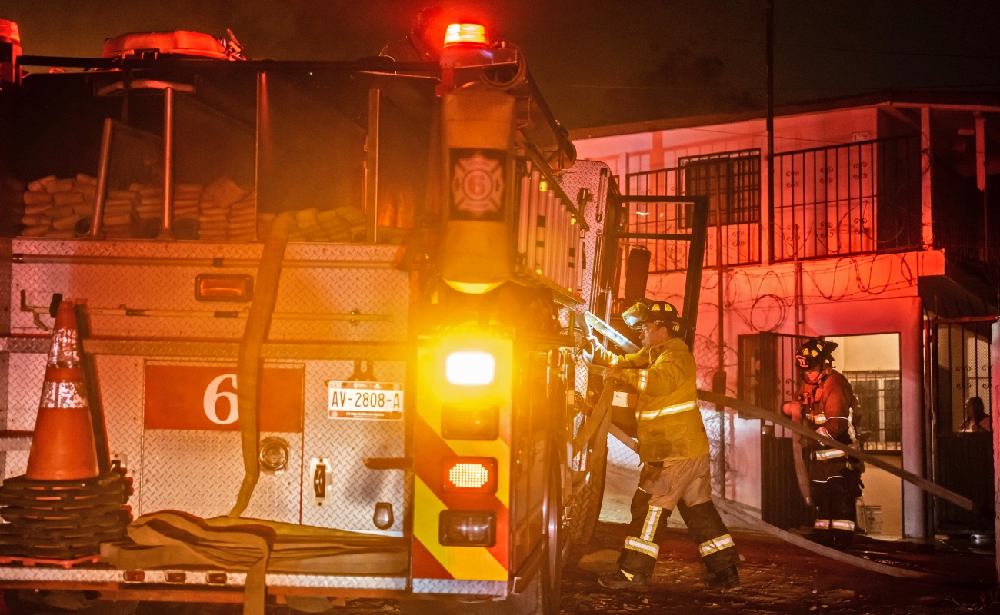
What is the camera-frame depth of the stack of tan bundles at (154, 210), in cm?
489.1
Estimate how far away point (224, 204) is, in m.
4.89
